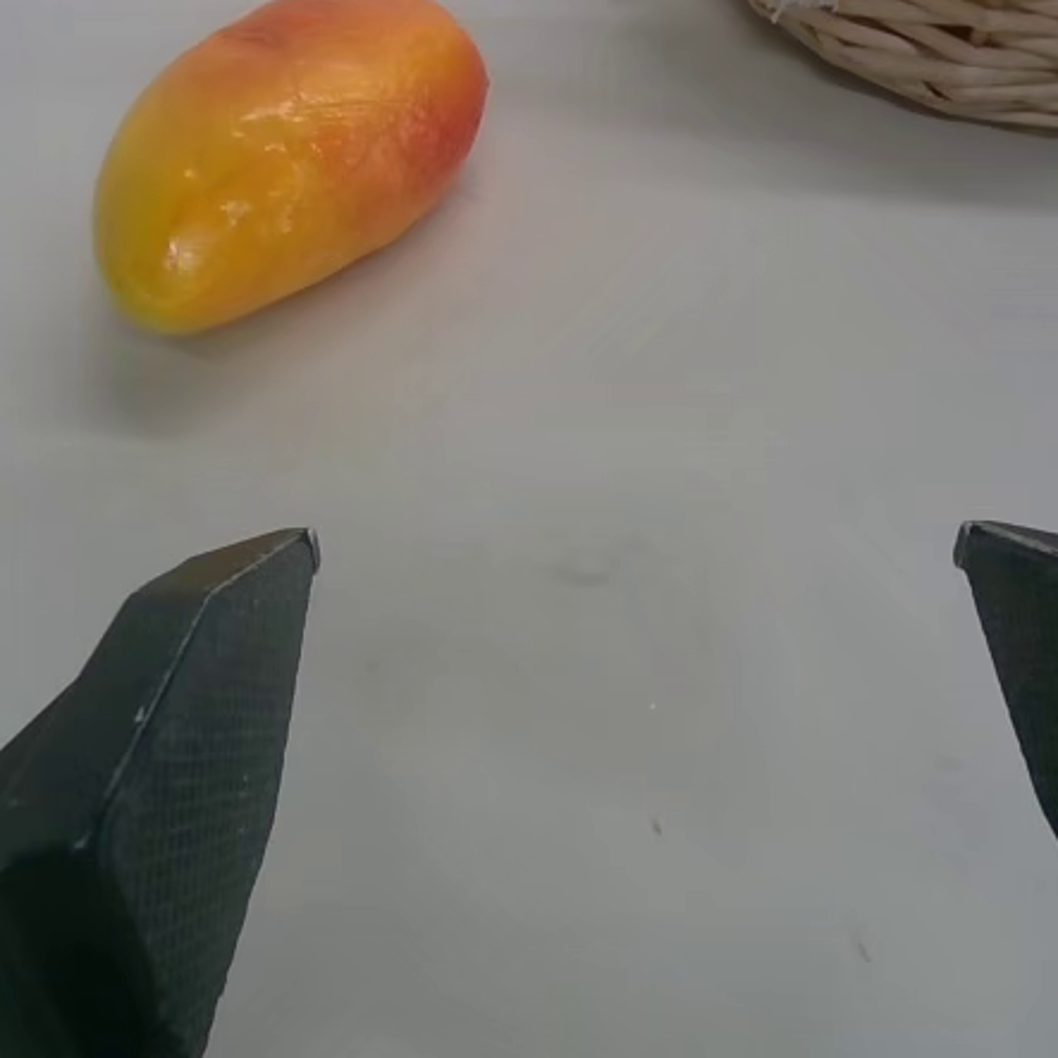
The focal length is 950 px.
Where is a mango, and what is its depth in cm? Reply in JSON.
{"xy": [311, 127], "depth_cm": 19.8}
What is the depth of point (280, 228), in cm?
19.3
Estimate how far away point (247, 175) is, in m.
0.191
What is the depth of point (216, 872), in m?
0.070
